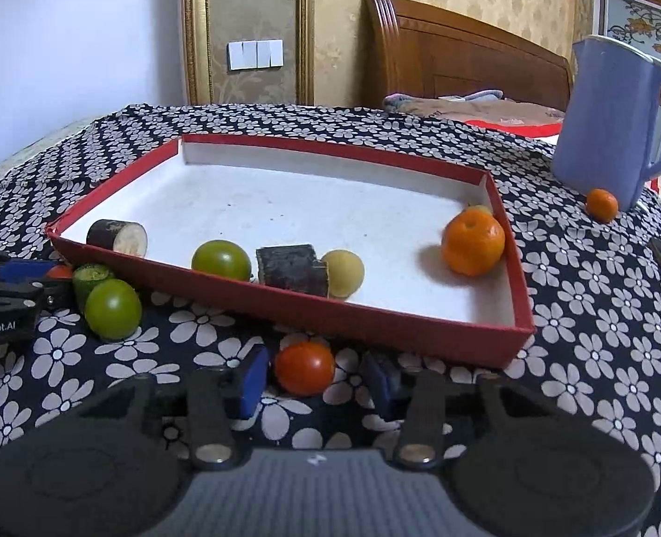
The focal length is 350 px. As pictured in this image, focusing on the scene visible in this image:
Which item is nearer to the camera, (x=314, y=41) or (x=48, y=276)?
(x=48, y=276)

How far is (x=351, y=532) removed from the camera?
0.039m

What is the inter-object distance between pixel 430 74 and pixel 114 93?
3.704 feet

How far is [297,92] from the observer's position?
41.08 inches

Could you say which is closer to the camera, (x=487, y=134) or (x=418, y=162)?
(x=418, y=162)

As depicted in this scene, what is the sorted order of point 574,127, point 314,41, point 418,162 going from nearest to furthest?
point 418,162, point 574,127, point 314,41

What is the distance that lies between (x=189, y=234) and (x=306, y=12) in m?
1.010

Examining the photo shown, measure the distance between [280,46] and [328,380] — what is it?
3.575ft

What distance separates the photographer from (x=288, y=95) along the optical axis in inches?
40.81

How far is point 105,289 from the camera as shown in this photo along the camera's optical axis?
0.524 ft

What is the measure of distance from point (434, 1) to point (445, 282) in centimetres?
150.0

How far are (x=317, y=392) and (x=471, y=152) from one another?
427mm

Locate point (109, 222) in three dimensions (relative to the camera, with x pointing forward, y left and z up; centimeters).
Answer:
(20.2, 15.1, 3.2)

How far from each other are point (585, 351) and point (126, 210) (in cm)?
37.5

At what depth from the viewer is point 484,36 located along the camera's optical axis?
1241mm

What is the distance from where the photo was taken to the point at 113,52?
0.731 meters

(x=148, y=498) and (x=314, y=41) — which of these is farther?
(x=314, y=41)

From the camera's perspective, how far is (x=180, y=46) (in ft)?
2.610

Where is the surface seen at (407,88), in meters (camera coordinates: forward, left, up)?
(1.130, -0.286, 0.658)

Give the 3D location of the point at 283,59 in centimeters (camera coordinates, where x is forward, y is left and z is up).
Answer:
(95.6, 14.4, 66.6)

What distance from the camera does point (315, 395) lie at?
14.2cm

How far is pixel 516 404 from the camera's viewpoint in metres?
0.072

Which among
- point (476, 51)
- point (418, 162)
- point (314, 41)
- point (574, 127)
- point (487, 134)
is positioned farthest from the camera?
point (476, 51)
